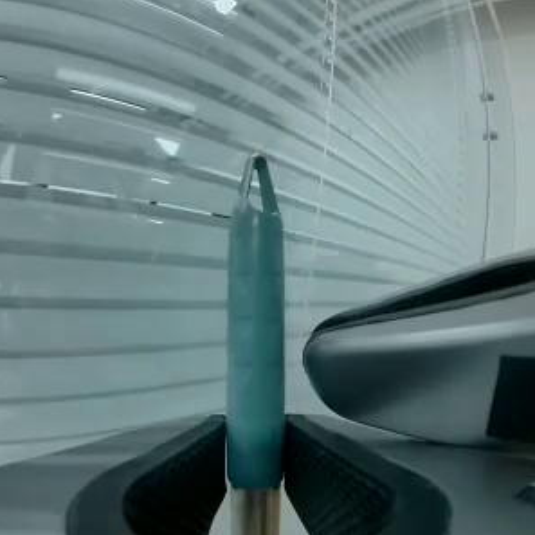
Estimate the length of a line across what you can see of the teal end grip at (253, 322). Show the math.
Real span ≈ 2.1 cm
Edges: (227, 322), (283, 322)
Apparent span = 283 - 227 = 56 px
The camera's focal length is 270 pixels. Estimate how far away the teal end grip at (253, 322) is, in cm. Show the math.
Distance from the camera = focal length × real span / apparent span = 270 × 2.1 / 56 = 10.1 cm
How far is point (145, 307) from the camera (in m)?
0.136
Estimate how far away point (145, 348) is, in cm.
13.9
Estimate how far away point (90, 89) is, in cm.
10.1
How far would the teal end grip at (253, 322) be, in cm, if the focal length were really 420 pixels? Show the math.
Distance from the camera = focal length × real span / apparent span = 420 × 2.1 / 56 = 15.8 cm
